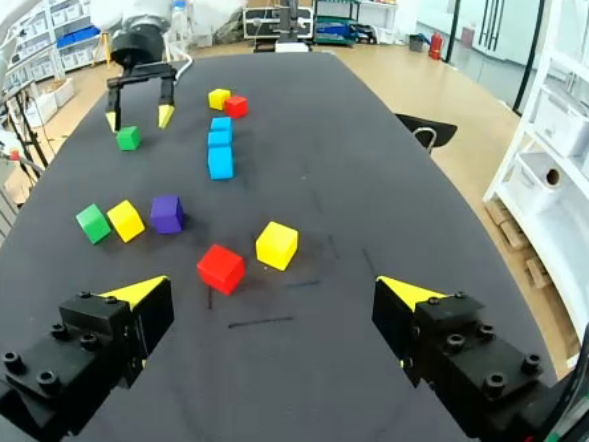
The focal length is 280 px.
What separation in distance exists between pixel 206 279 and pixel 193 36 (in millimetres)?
4469

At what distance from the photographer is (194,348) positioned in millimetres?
216

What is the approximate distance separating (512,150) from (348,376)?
149.8 cm

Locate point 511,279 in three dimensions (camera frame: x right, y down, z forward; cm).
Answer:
(26.1, 8.1, 26.0)

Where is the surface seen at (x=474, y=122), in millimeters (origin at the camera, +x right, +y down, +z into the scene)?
(1733, -868, 2157)

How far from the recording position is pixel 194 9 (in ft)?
10.146

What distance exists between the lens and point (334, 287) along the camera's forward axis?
0.869 ft

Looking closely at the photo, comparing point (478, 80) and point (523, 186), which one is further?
point (478, 80)

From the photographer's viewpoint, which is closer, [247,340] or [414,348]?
[414,348]

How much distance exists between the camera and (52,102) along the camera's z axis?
209.6 centimetres

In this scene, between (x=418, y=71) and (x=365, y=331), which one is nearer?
(x=365, y=331)

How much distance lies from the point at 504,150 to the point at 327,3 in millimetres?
3381

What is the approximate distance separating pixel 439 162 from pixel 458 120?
33.87 inches

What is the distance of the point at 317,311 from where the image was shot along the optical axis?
248 millimetres

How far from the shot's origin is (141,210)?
0.316m

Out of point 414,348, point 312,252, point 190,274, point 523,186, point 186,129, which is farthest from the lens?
point 523,186

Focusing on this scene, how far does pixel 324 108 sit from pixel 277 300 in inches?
15.30

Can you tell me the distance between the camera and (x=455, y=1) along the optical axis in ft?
9.095

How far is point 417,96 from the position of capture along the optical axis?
244.3 centimetres

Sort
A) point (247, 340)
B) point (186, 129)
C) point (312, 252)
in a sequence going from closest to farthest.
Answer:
point (247, 340), point (312, 252), point (186, 129)

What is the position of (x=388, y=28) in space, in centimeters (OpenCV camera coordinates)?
(170.0, -329.2, 386.1)

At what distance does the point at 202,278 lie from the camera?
0.867ft

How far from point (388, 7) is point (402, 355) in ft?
17.140
